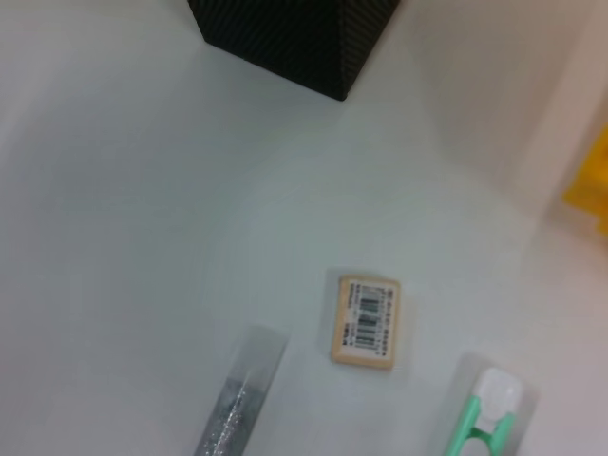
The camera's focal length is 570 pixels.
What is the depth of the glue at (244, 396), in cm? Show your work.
Real span ~ 1.6 cm
Edge pixels: (223, 388), (262, 404)
Span in the image = sqrt((262 - 223)**2 + (404 - 388)**2) = 42 px
Distance from the camera = focal length * real span / span in the image = 570 * 1.6 / 42 = 21.7 cm
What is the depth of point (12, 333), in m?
0.230
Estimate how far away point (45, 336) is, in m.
0.228
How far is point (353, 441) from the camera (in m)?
0.205
